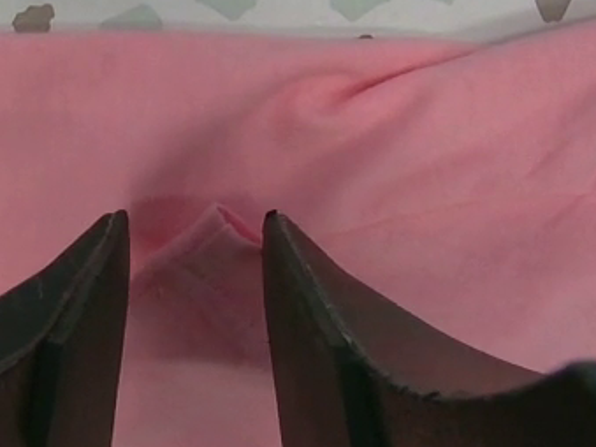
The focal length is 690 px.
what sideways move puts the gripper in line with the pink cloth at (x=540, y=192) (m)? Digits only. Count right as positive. 0.083
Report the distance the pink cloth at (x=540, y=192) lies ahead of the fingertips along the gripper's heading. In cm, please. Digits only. 1.7
